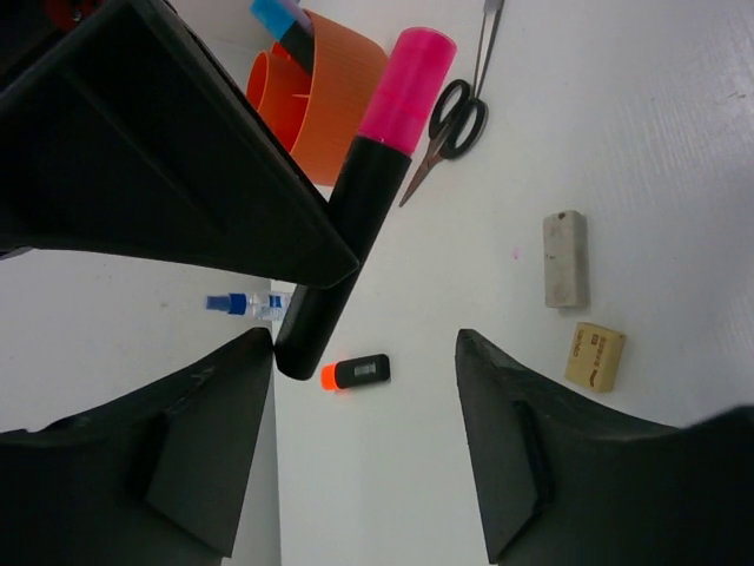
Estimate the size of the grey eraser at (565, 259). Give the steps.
Physical span ≈ 5.3 cm
Edges: (564, 211), (567, 307)
Span in the image = √((567 − 564)² + (307 − 211)²) = 96 px
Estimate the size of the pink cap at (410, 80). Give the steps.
Physical span ≈ 3.2 cm
Edges: (384, 144), (432, 30)
Span in the image = √((432 − 384)² + (144 − 30)²) = 124 px
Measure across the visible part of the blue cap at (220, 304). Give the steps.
Physical span ≈ 4.0 cm
Edges: (205, 304), (246, 304)
Span in the image = 246 − 205 = 41 px
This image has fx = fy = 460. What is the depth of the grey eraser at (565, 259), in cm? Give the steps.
Depth = focal length × physical span / span in the image = 460 × 5.3 / 96 = 25.4 cm
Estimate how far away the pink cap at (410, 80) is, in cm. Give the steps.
Depth = focal length × physical span / span in the image = 460 × 3.2 / 124 = 11.9 cm
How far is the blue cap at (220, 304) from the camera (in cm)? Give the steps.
Depth = focal length × physical span / span in the image = 460 × 4.0 / 41 = 44.9 cm
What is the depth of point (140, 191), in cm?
10.9
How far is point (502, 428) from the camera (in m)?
0.096
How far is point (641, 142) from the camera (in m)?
0.234
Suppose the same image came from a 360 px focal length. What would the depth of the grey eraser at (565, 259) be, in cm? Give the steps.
Depth = focal length × physical span / span in the image = 360 × 5.3 / 96 = 19.9 cm
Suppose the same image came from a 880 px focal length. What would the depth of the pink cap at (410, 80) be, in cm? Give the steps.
Depth = focal length × physical span / span in the image = 880 × 3.2 / 124 = 22.7 cm
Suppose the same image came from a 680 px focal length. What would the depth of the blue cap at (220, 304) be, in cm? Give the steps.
Depth = focal length × physical span / span in the image = 680 × 4.0 / 41 = 66.3 cm
